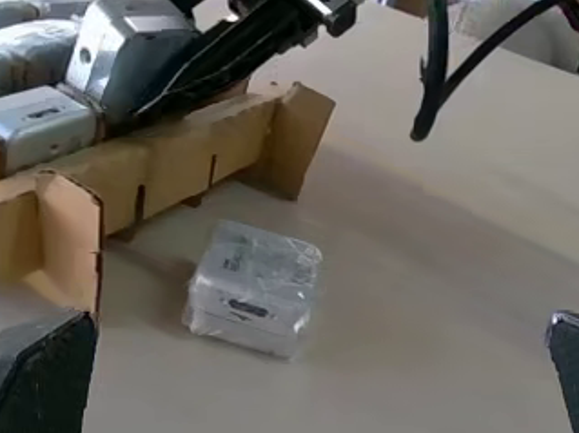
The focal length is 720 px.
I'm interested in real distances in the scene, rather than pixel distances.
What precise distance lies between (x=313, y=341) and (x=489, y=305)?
0.09 metres

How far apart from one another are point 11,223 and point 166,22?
0.10 metres

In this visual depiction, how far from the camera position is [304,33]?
0.29 meters

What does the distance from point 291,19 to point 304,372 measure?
5.28 inches

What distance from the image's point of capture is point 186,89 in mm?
277

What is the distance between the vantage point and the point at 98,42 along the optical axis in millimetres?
259

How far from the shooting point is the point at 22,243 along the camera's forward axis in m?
0.23

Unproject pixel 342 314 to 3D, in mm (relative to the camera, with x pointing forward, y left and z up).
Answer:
(267, -19, -37)

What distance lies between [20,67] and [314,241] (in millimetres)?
136

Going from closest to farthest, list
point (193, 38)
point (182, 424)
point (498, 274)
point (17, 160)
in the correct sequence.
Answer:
1. point (182, 424)
2. point (17, 160)
3. point (193, 38)
4. point (498, 274)

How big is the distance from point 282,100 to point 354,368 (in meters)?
0.13

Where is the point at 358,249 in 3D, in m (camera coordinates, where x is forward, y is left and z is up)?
(0.311, -0.029, -0.015)

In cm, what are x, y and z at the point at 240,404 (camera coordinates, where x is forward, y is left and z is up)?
(21.4, 1.5, -5.8)

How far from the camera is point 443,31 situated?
10.45 inches

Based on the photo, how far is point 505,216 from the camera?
37.6cm

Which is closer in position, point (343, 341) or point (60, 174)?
point (60, 174)

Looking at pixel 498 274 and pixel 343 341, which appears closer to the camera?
pixel 343 341

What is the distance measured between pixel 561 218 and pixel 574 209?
0.76 inches

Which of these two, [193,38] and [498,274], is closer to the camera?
[193,38]

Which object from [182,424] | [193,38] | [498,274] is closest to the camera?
[182,424]

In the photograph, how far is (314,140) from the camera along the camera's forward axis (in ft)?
1.04

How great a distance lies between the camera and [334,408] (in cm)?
22.2

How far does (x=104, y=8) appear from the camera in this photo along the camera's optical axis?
0.851ft
